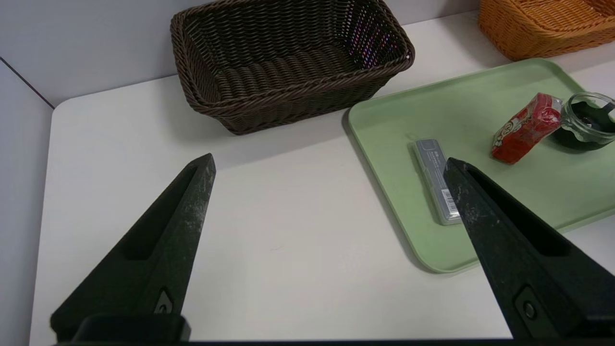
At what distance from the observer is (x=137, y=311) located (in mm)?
63

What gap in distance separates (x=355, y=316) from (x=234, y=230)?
0.568ft

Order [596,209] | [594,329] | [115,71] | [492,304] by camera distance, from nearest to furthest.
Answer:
[594,329], [492,304], [596,209], [115,71]

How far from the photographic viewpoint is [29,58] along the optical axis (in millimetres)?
428

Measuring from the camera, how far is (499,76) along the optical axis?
51.6cm

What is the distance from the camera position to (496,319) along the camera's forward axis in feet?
1.085

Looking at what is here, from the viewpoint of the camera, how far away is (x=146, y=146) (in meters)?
0.451

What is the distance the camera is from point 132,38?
1.484 ft

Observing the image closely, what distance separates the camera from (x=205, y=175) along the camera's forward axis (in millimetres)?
111

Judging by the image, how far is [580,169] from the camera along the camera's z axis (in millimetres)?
422

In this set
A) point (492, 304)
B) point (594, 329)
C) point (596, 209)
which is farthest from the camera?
point (596, 209)

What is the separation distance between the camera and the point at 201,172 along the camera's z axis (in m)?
0.108

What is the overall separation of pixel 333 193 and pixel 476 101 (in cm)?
28.5

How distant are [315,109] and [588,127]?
363 mm

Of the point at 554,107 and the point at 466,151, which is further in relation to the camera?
the point at 466,151

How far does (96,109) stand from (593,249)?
713 millimetres

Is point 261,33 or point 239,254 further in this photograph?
point 261,33

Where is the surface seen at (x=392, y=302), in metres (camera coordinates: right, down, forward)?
(0.094, 0.141, 0.341)

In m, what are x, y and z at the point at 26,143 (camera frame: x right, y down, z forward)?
(-0.380, -0.043, 0.414)

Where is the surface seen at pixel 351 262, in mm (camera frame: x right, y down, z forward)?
(52, 103, 364)

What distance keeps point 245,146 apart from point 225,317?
0.226 metres

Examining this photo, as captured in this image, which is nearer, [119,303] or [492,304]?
[119,303]

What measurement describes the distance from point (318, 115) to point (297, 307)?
0.274 m
